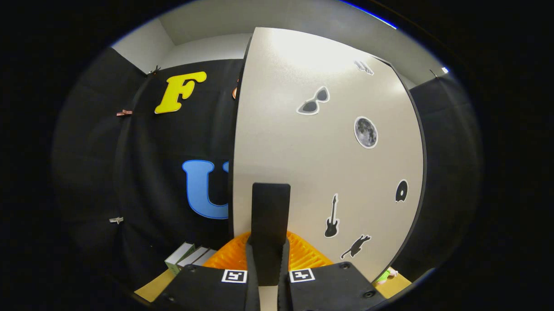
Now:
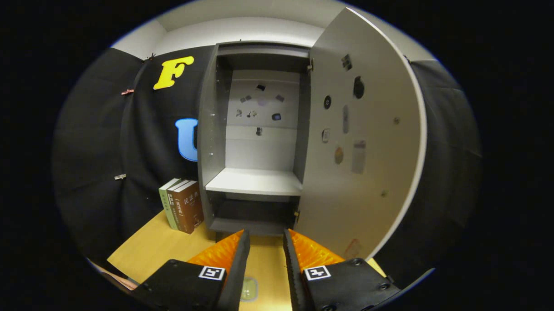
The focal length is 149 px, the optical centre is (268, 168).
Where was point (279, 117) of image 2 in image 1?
hidden
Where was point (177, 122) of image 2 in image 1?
[185, 164]
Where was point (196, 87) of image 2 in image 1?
[211, 114]
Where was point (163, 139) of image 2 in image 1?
[167, 183]
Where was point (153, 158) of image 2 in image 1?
[154, 200]
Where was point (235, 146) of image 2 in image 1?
hidden
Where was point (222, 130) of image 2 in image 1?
hidden
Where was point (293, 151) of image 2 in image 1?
hidden
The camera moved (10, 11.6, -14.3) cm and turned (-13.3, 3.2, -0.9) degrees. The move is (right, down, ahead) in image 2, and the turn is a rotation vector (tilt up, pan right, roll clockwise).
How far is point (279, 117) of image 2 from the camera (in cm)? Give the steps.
Same point in image 1: hidden, so can't triangulate
Estimated depth ≈ 68.2 cm
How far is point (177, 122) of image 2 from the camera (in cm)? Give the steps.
Same point in image 1: (185, 164)
Lens distortion: too large to triangulate
Estimated depth ≈ 69.0 cm
